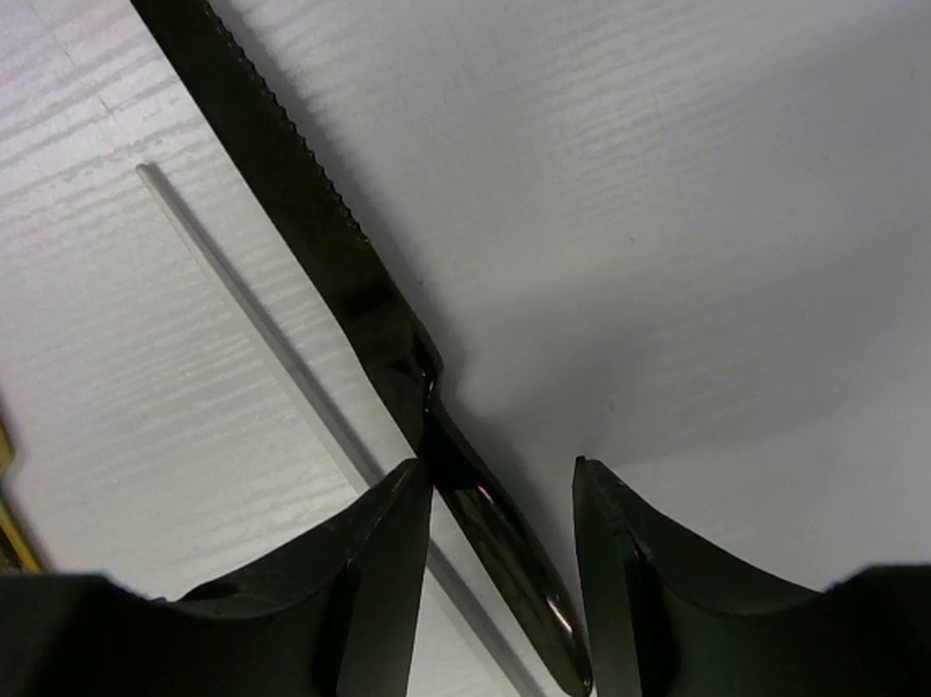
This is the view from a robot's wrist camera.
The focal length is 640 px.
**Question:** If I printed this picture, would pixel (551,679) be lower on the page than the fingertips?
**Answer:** Yes.

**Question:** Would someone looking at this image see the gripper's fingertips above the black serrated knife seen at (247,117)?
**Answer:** No.

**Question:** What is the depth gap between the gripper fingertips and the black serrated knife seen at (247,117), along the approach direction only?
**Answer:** 3.6 centimeters.

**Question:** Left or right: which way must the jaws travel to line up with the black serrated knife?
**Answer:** Left.

